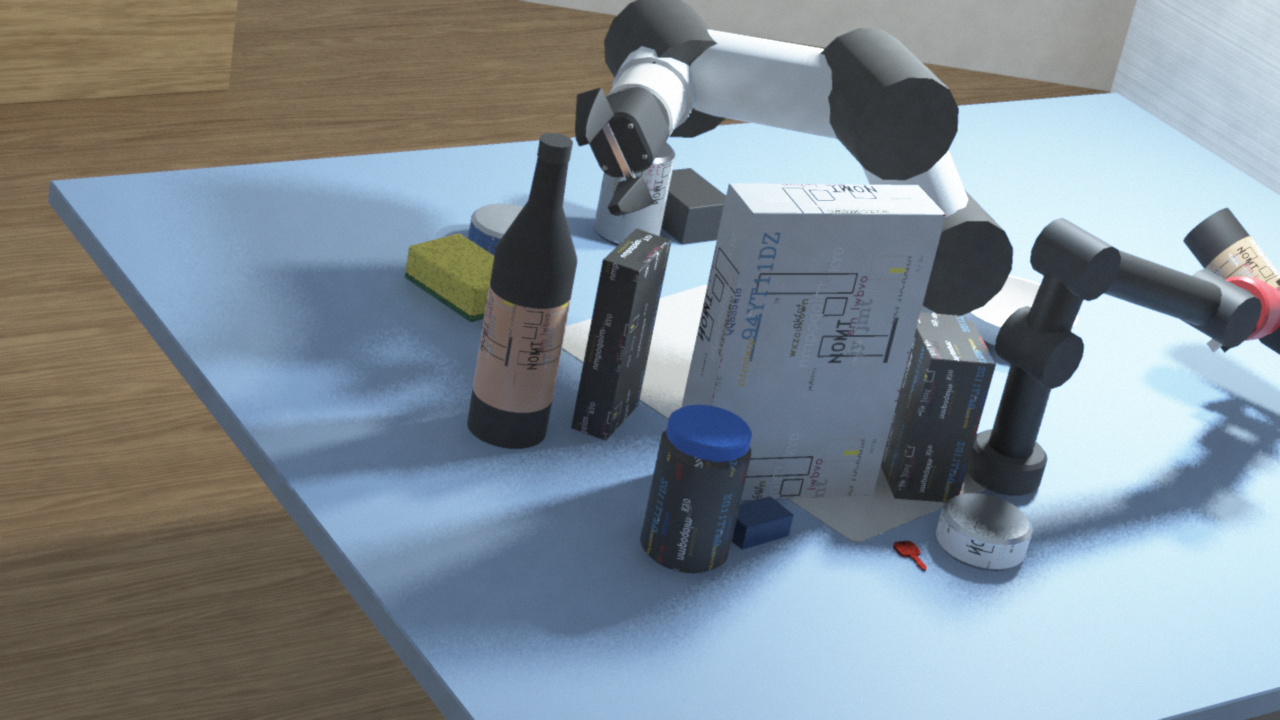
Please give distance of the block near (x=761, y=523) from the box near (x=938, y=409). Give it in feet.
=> 0.7 ft.
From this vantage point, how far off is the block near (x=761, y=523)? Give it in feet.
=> 7.2 ft.
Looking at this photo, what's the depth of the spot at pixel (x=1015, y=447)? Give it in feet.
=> 7.7 ft.
